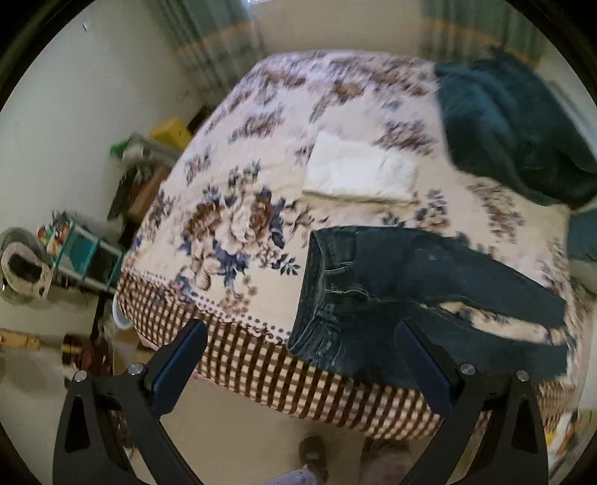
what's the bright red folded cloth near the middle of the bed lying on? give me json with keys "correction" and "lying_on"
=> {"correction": "the folded cloth is white, not bright red", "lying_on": "a floral bed cover"}
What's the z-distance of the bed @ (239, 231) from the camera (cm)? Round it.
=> 59
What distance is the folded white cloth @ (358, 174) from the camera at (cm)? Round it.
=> 59
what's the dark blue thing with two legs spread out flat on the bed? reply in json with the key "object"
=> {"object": "pair of jeans"}
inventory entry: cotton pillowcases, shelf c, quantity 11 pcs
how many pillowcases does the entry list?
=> 11 pcs
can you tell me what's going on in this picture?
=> a gripper with two dark jaws is facing a bed with a floral cover, with clothes and a folded cloth lying on it and some clutter along the wall to the left.
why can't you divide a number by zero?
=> because no number multiplied by zero can give you back a nonzero number, and zero divided by zero has no single answer.
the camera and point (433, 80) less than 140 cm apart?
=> yes
